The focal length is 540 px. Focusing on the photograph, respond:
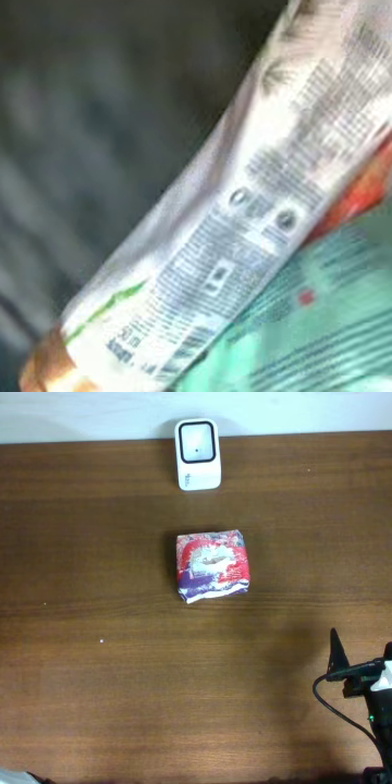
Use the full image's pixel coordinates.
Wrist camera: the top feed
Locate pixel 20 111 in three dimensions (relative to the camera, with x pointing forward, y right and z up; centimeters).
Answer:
(21.9, -7.2, 3.5)

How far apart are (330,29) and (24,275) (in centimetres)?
16.0

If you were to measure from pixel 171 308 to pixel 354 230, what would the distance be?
0.222 ft

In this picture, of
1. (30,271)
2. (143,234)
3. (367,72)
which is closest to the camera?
(367,72)

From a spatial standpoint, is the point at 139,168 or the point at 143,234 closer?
the point at 143,234

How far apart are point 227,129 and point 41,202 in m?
0.09

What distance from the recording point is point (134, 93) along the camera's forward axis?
21.7 cm

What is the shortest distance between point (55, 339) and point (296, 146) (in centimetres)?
10.8

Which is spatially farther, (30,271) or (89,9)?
(30,271)

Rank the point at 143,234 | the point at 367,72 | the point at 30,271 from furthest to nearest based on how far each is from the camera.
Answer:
1. the point at 30,271
2. the point at 143,234
3. the point at 367,72

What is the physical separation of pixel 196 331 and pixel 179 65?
0.10 meters

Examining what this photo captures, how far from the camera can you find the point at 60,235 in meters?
0.23

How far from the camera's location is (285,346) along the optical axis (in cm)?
18.2

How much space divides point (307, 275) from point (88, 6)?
0.13 m

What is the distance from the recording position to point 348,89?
171 millimetres

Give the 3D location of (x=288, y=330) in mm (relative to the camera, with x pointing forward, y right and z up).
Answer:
(184, 32, -46)

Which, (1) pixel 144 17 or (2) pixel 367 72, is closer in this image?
(2) pixel 367 72

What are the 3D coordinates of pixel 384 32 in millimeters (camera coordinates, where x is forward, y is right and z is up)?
(171, 60, 52)

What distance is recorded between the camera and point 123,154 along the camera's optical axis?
22.2cm

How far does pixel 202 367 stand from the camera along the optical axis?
0.663 feet

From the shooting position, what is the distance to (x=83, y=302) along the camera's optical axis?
0.623ft

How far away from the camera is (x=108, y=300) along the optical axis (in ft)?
0.60

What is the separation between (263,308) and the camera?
0.635ft
